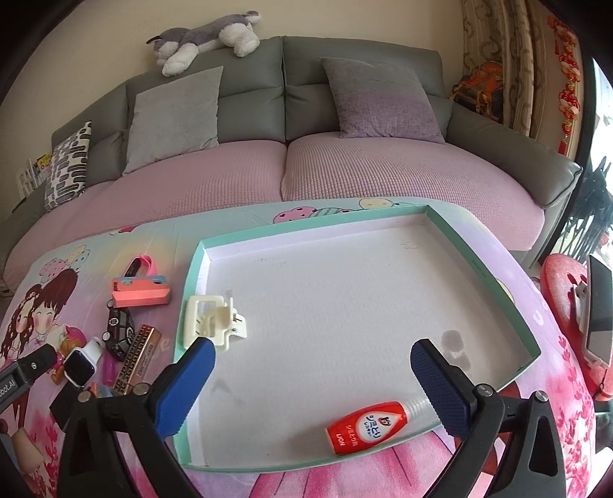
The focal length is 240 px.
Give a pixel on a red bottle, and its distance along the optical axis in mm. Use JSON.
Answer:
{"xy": [364, 425], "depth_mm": 122}

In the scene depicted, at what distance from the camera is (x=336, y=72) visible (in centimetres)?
62.3

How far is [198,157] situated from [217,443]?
730 millimetres

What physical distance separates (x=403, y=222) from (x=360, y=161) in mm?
278

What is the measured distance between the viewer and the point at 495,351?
158mm

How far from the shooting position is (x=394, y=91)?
0.620 metres

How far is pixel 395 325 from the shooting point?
0.193m

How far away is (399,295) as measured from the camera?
216 millimetres

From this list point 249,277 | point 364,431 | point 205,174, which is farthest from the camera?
point 205,174

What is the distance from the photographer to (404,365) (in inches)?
6.56

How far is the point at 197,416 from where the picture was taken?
0.142 metres

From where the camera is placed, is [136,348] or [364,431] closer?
[364,431]

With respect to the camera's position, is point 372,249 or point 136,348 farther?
point 372,249

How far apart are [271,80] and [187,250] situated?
0.885 meters

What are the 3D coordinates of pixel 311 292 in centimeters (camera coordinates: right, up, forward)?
(0.1, -2.1, 22.7)

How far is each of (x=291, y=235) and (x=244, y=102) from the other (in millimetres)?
800

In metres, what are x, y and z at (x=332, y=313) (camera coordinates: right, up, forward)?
(0.019, -0.038, 0.209)

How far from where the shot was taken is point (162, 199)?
43.2 cm
